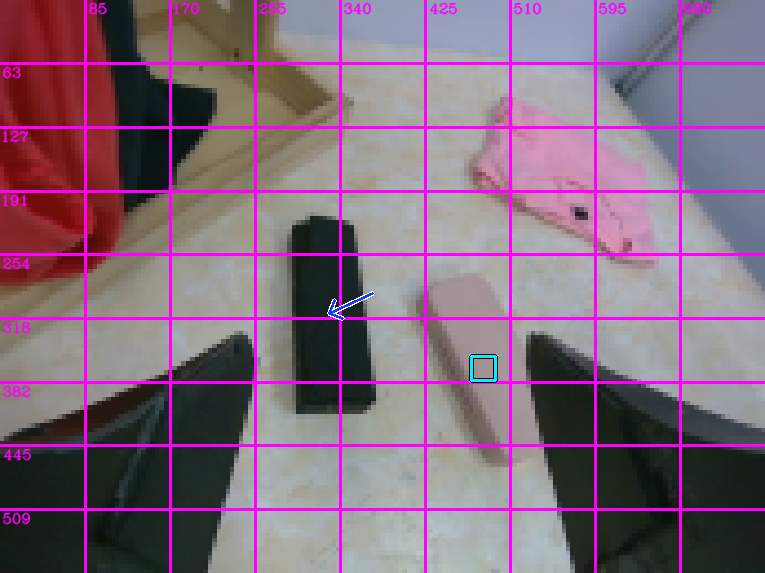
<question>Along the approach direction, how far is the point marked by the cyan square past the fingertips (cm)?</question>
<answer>11.7</answer>
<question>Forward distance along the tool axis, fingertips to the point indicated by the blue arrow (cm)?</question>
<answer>13.1</answer>
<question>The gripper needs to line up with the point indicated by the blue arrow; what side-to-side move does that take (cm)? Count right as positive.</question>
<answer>-4.7</answer>
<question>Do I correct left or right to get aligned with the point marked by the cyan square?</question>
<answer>right</answer>
